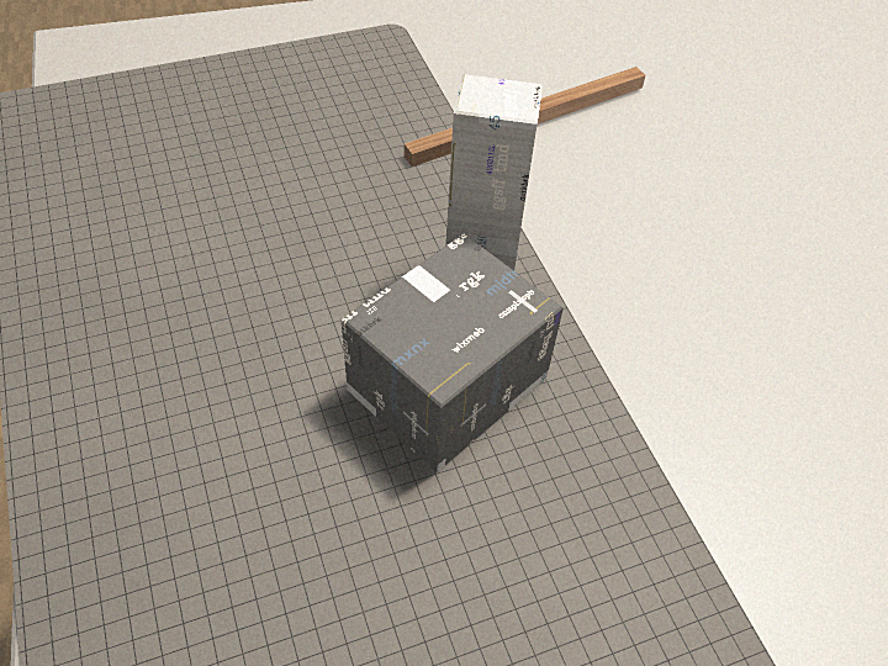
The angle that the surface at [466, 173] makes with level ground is 90°.
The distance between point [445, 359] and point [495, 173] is 7.2 centimetres.
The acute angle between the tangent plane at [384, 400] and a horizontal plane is 90°.
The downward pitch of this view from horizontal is 53°.
